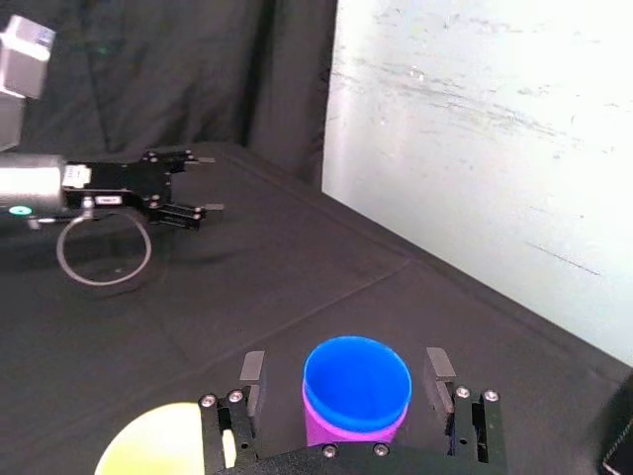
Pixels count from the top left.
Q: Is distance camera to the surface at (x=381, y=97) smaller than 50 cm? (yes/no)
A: no
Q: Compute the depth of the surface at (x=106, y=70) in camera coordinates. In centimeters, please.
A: It's about 69.0 cm away.
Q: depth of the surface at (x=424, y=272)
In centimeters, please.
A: It's roughly 49.5 cm from the lens.
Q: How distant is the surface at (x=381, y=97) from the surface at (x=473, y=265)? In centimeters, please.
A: Roughly 42.0 cm.
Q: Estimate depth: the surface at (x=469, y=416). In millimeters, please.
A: I'd say 145 mm.
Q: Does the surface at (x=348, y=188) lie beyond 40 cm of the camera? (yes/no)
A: yes
